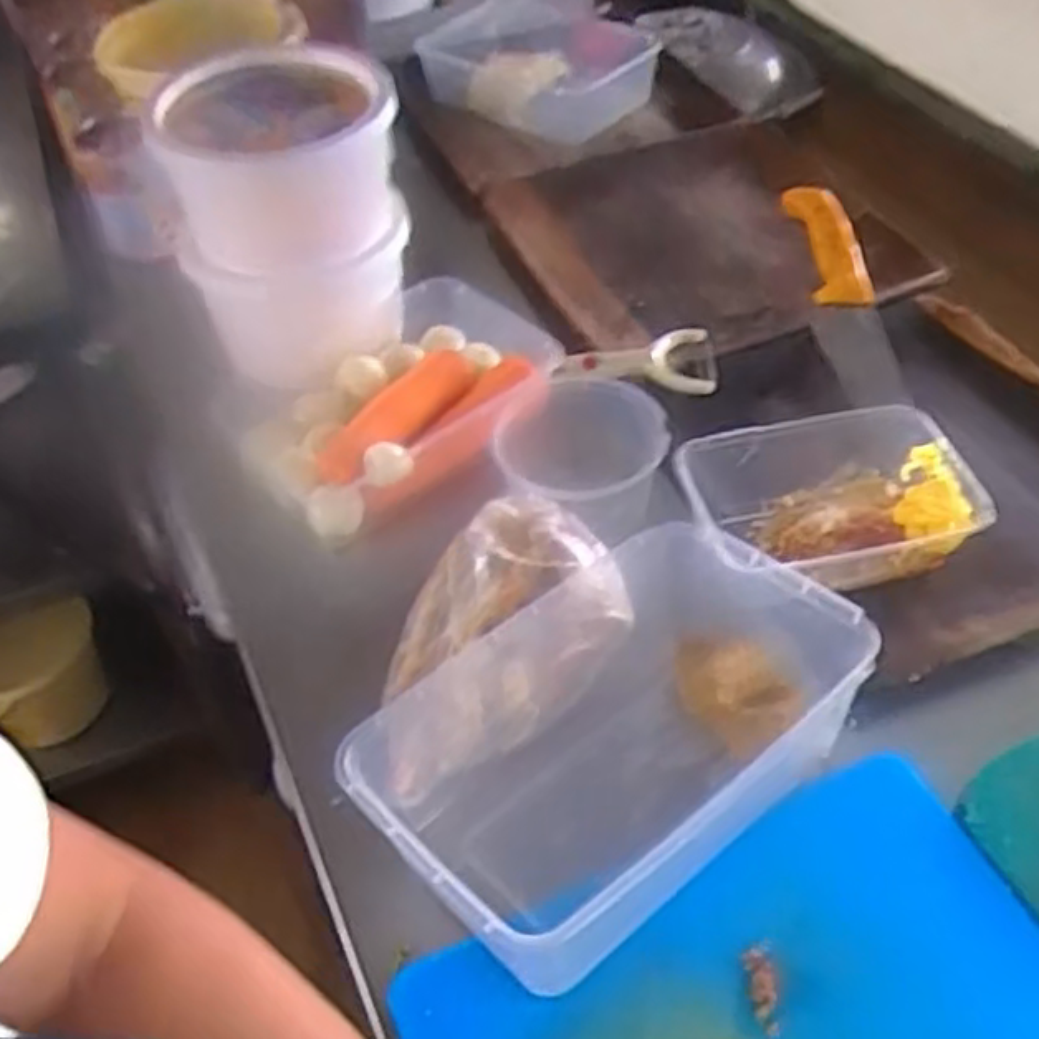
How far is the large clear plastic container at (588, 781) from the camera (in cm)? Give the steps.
Endpoints: (460, 923), (834, 592)
Physical size ≈ 26.7 cm
Size in the image = √((834 - 460)² + (923 - 592)²) = 499 px
Focal length ≈ 1100 px
Distance from the camera = focal length × physical size / size in the image = 1100 × 26.7 / 499 = 58.9 cm
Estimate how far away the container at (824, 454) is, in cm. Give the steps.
Endpoints: (699, 526), (978, 479)
Physical size ≈ 18.2 cm
Size in the image = √((978 - 699)² + (526 - 479)²) = 283 px
Distance from the camera = focal length × physical size / size in the image = 1100 × 18.2 / 283 = 70.7 cm
